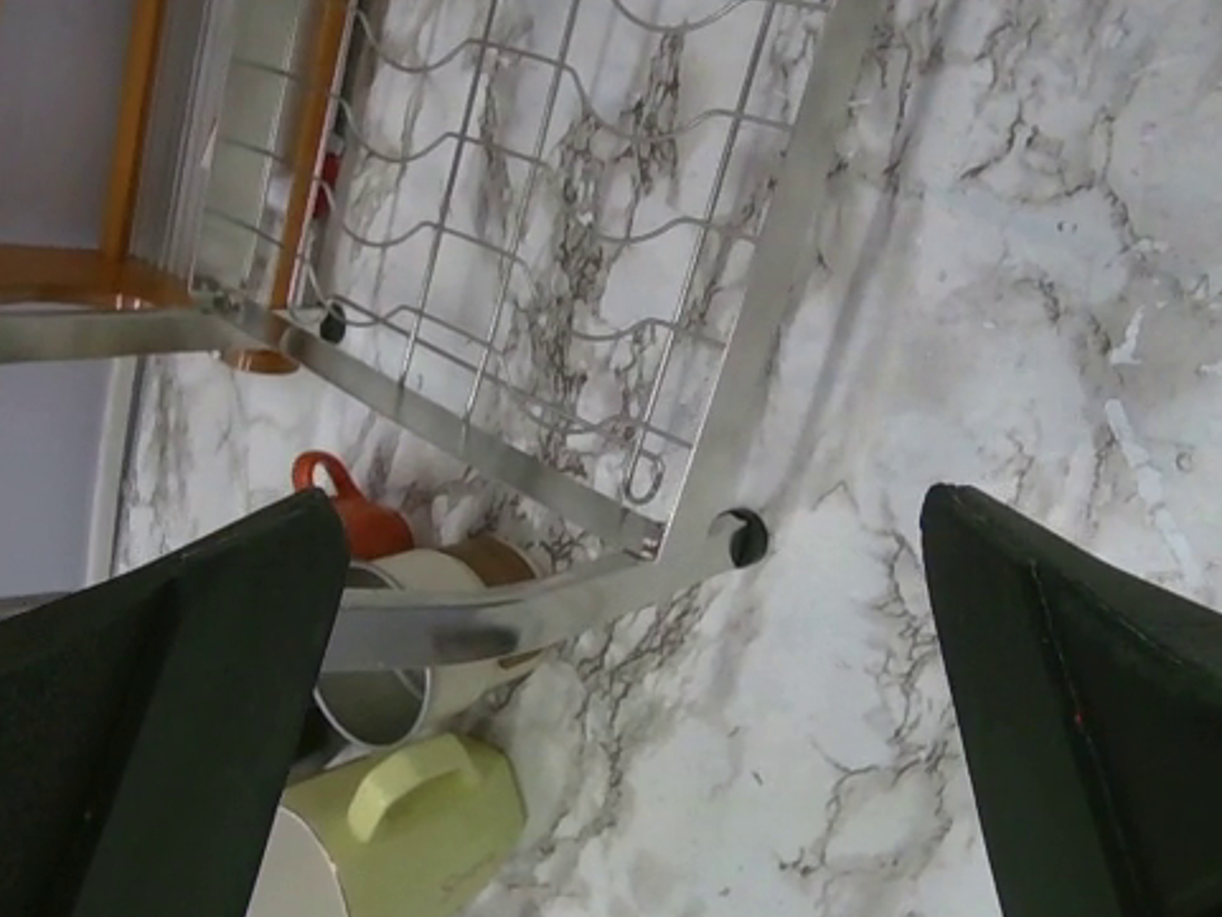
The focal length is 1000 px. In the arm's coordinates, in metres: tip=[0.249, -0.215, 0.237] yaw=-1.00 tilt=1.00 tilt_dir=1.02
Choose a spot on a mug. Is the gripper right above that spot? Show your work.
Mug: pixel (384, 842)
Spot straight below the gripper: (1017, 429)
Offset right in the picture ~ -0.220 m
Offset up in the picture ~ -0.164 m
Picture right, in the arm's axes = (cos(yaw), sin(yaw)) = (cos(-1.00), sin(-1.00)) = (0.540, -0.841)
Picture up, in the arm's axes = (-sin(yaw), cos(yaw)) = (0.841, 0.540)
Move = offset right * picture right + offset up * picture up = -0.220 * (0.540, -0.841) + (-0.164) * (0.841, 0.540) = (-0.257, 0.096) m
Goal = tip + move = (0.249, -0.215) + (-0.257, 0.096) = (-0.008, -0.119) m
Distance to move = sqrt((-0.257)**2 + 0.096**2) = 0.274 m
Lined up (within 0.02 m)? 0.274 >= 0.02, so no
